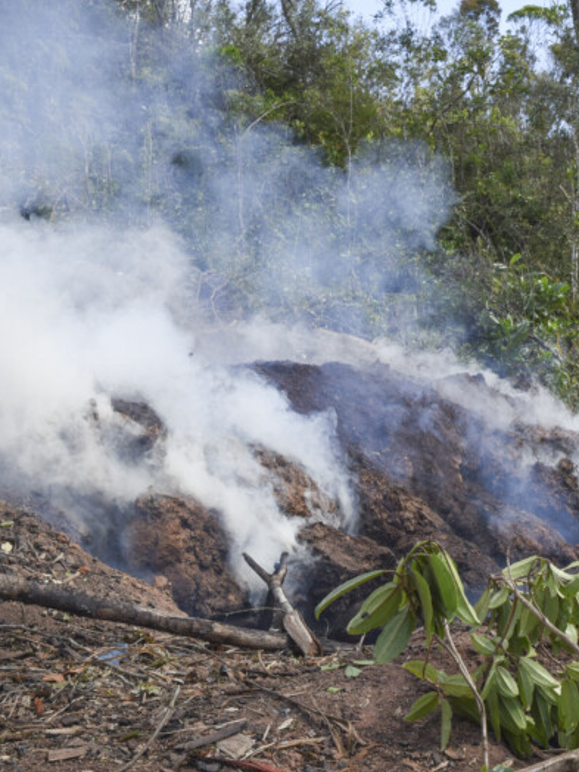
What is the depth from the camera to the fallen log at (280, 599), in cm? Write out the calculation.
Opposite edges: (248, 554), (306, 657)
Physical size across the line of sight ≈ 37.6 cm
Apparent size = √((306 - 248)² + (657 - 554)²) = 118 px
Focal length ≈ 840 px
Depth = focal length · physical size / apparent size = 840 · 37.6 / 118 = 267.7 cm
